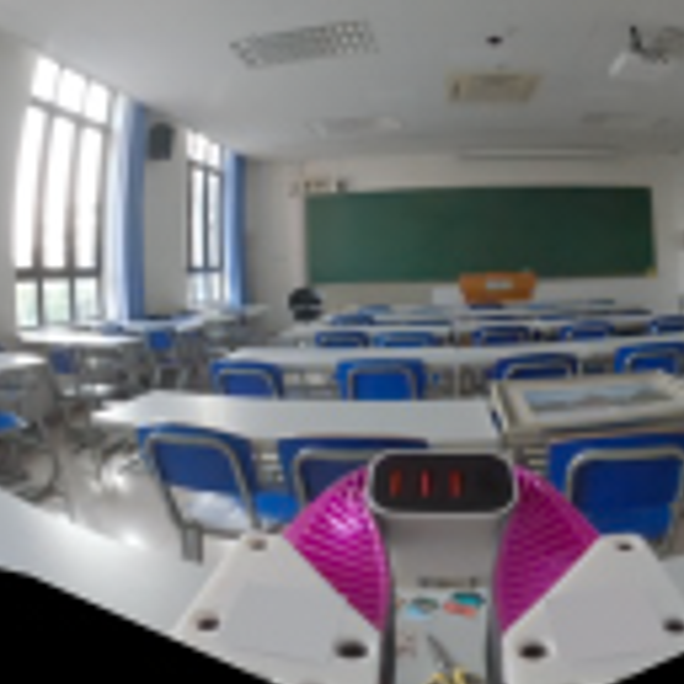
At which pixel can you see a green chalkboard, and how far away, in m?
(472,232), 6.8m
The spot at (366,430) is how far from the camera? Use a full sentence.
The spot at (366,430) sits 1.2m from the camera.
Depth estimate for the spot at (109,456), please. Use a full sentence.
The camera's distance to the spot at (109,456) comes out to 3.1m.
